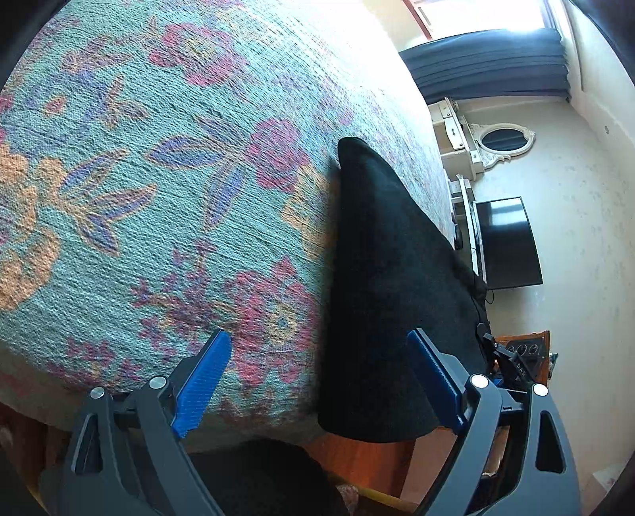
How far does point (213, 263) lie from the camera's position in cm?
9.2

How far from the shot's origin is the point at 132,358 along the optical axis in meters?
0.060

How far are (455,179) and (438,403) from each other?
2.668m

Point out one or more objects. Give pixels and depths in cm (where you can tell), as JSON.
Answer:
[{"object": "bed cover", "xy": [139, 179], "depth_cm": 6.7}, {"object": "dark television", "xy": [508, 242], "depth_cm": 155.8}, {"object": "black pants", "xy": [389, 278]}, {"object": "oval mirror", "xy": [506, 139]}]

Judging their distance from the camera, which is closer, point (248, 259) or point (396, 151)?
point (248, 259)

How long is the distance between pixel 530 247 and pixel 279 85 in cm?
212.7

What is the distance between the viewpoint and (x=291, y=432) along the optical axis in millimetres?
129

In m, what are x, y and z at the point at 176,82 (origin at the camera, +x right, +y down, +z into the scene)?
(-0.066, -0.085, 0.074)

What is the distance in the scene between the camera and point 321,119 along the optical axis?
17.4 centimetres

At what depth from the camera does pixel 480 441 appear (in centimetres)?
4.0

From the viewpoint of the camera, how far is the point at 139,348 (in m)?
0.063

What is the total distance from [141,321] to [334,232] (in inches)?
5.30

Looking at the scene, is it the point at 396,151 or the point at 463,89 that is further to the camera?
the point at 463,89

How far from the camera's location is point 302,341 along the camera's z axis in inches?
5.22

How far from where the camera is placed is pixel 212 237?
0.305 ft

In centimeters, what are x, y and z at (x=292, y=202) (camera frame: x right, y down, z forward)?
(-1.5, -3.7, 13.7)

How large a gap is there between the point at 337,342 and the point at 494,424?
0.353 feet

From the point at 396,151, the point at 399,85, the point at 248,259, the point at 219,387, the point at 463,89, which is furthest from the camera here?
the point at 463,89
